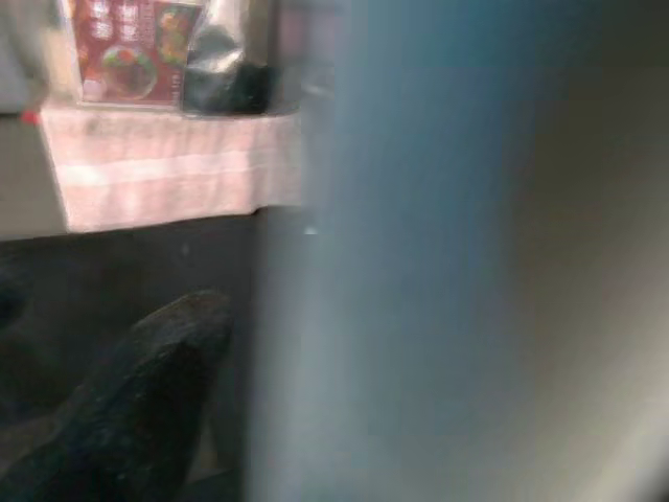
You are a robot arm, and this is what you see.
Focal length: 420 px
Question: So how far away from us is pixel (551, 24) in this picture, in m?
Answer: I'd estimate 0.061 metres.

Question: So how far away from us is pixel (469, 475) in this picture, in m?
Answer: I'd estimate 0.088 metres.

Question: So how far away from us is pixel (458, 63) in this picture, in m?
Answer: I'd estimate 0.062 metres.

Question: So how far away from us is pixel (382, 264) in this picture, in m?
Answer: I'd estimate 0.075 metres.

